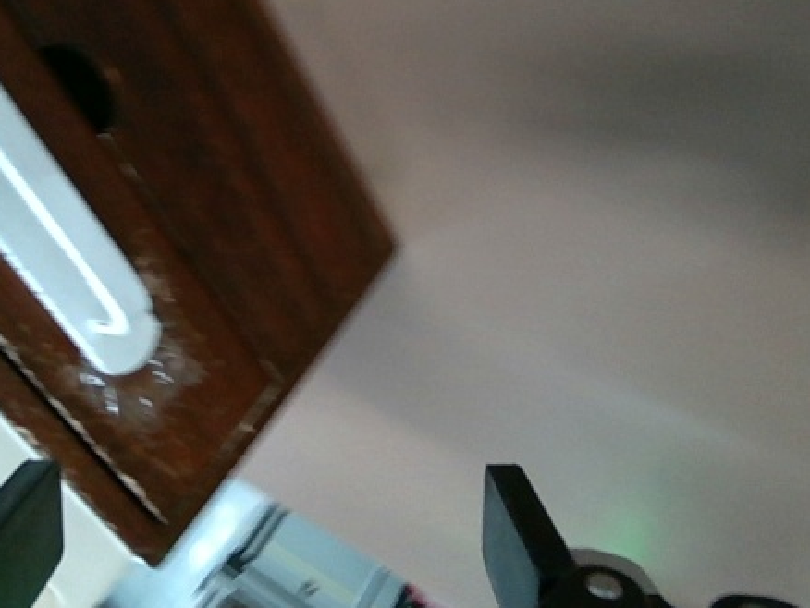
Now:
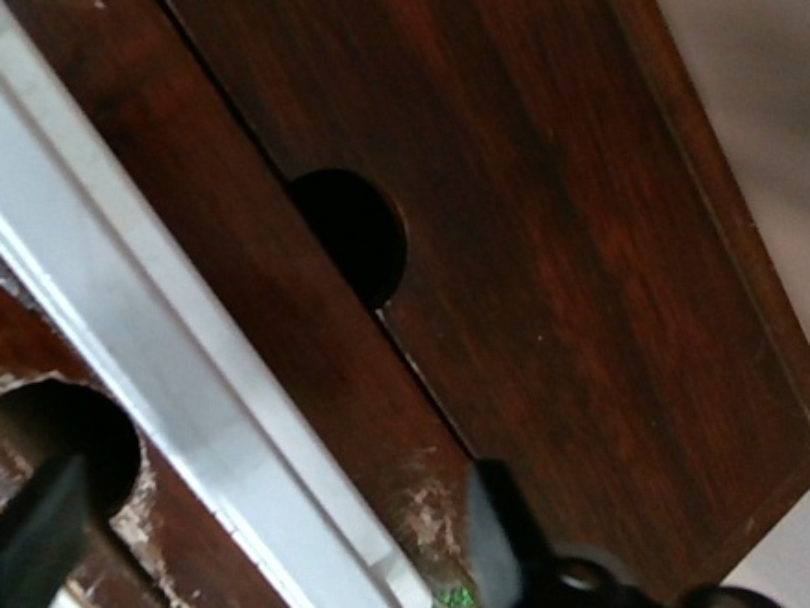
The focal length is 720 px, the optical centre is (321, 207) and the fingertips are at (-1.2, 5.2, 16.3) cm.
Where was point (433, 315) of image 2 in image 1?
[138, 140]
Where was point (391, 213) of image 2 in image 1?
[105, 75]
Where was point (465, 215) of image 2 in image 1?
[151, 80]
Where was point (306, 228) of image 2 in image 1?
[53, 76]
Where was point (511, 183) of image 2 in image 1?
[178, 64]
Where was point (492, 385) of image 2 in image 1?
[181, 188]
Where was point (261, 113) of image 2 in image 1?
[23, 3]
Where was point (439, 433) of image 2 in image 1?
[150, 219]
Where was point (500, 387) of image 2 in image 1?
[185, 190]
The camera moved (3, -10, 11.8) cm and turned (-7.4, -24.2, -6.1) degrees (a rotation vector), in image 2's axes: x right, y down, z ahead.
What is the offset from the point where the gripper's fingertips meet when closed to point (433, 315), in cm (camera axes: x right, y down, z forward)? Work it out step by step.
Same point in image 1: (138, 140)
Lens distortion: small
Without the rotation = (138, 140) rotated by (7.4, 24.2, 6.1) degrees = (460, 42)
Parallax in y = 42 − 315 = -273 px
Pixels from centre = 42 − 207 = -165 px
Depth = (focal length × move down − pixels from centre × move ahead) / parallax = (720 × (-10) − (-165) × 11.8) / (-273) = (-7200 − (-1947)) / (-273) = -5253 / (-273) = 19.2 cm
Right of the camera = (x − centre x) × depth / focal length = (433 − 321) × 19.2 / 720 = 3.0 cm
Down from the camera = (y − centre y) × depth / focal length = (315 − 207) × 19.2 / 720 = 2.9 cm
Offset = (right, down, depth) − fingertips = (3.0, 2.9, 19.2) − (-1.2, 5.2, 16.3) = (4.2, -2.3, 2.9) cm
If I closed now, would that point be between the fingertips? no
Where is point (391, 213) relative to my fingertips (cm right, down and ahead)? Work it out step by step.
Same point in image 1: (105, 75)
Lens distortion: small
Without the rotation = (105, 75) rotated by (7.4, 24.2, 6.1) degrees = (434, -26)
Parallax in y = -26 − 213 = -239 px
Pixels from centre = -26 − 207 = -233 px
Depth = (focal length × move down − pixels from centre × move ahead) / parallax = (720 × (-10) − (-233) × 11.8) / (-239) = (-7200 − (-2749.4)) / (-239) = -4450.6 / (-239) = 18.6 cm
Right of the camera = (x − centre x) × depth / focal length = (391 − 321) × 18.6 / 720 = 1.8 cm
Down from the camera = (y − centre y) × depth / focal length = (213 − 207) × 18.6 / 720 = 0.2 cm
Offset = (right, down, depth) − fingertips = (1.8, 0.2, 18.6) − (-1.2, 5.2, 16.3) = (3.0, -5.0, 2.3) cm
If I closed now, would that point be between the fingertips? no
